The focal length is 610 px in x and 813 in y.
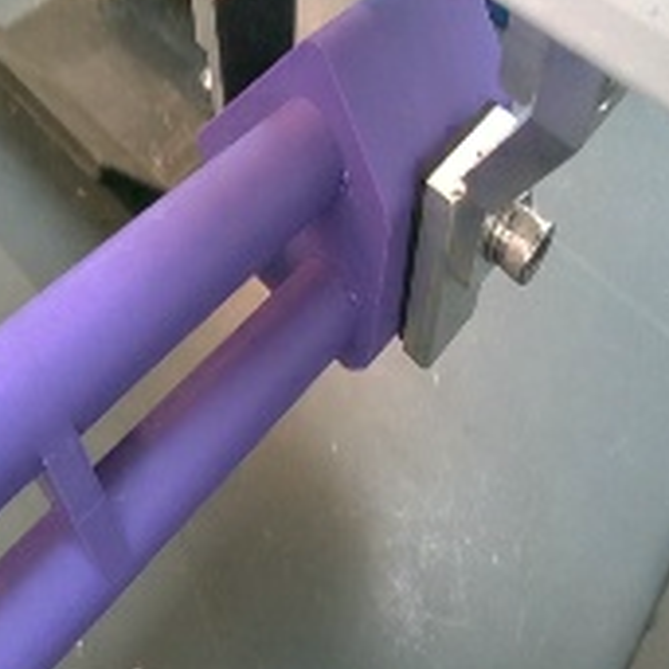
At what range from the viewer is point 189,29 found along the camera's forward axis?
0.960 feet

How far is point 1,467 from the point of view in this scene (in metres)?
0.082

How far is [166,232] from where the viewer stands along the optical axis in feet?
0.321

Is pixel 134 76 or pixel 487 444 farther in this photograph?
pixel 134 76

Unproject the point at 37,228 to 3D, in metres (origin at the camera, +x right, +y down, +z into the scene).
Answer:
(-0.121, -0.032, 0.244)

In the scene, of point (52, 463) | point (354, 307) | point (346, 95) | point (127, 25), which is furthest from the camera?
point (127, 25)

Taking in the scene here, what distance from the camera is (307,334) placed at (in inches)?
4.90

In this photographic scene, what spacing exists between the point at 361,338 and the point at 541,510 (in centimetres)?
10.7

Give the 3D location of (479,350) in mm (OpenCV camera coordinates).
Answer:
(54, 4, 233)

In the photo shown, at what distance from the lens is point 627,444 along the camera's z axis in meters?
0.220

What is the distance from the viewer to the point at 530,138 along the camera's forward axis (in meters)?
0.103

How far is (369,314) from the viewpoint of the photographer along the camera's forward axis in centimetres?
12.8

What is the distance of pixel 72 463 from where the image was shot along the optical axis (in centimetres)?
8.9

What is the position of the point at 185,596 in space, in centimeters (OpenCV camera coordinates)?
(-4.6, 6.1, 18.5)

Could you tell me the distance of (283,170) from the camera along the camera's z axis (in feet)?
0.355

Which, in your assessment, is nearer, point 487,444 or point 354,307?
point 354,307

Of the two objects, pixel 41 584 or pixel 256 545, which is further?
pixel 256 545

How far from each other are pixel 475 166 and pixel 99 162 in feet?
0.490

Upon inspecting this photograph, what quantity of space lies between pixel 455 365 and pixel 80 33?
8.32 inches

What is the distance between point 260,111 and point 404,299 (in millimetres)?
42

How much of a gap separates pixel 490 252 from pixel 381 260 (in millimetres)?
20

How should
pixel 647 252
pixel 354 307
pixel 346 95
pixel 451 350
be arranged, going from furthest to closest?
pixel 647 252 → pixel 451 350 → pixel 354 307 → pixel 346 95

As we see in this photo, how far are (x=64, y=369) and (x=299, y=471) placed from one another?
127mm
